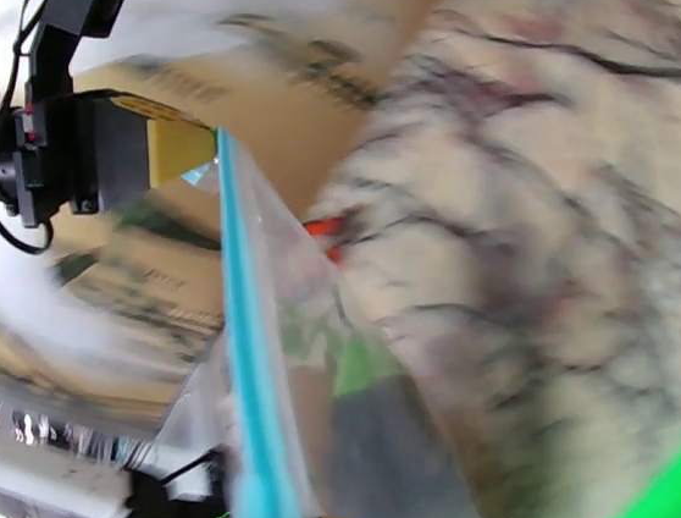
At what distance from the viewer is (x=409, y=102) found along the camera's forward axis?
1.573 ft

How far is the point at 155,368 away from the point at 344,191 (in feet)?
1.359

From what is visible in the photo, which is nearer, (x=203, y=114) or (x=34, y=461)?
(x=34, y=461)

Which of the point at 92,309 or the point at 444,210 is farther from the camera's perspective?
the point at 92,309

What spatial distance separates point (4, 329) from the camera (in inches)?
24.12

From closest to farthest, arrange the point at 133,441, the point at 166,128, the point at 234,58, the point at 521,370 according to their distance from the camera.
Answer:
the point at 166,128
the point at 521,370
the point at 234,58
the point at 133,441

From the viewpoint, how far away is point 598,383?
0.845ft

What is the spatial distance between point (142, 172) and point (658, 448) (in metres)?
0.308

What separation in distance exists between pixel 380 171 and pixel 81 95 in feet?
1.013

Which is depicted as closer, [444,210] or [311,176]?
[444,210]

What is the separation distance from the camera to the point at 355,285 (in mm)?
488

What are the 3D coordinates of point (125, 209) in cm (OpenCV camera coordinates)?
(-25.6, -5.8, 57.1)

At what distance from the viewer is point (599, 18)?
0.974 feet

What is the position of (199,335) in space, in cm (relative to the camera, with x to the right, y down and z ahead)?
(-20.3, 11.0, 71.6)

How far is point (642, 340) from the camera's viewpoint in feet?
0.787

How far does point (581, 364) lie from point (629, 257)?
6.8 centimetres

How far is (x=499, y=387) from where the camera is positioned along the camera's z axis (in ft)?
1.046

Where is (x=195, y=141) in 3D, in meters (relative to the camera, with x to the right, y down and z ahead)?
(-0.076, -0.061, 0.258)

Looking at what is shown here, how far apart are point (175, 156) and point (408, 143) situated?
0.868 ft

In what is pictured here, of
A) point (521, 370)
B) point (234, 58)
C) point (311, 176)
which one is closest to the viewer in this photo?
point (521, 370)

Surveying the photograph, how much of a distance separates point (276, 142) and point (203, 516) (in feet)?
1.378

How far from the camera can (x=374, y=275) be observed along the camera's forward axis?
1.523 feet

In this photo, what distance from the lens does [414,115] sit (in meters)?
0.468
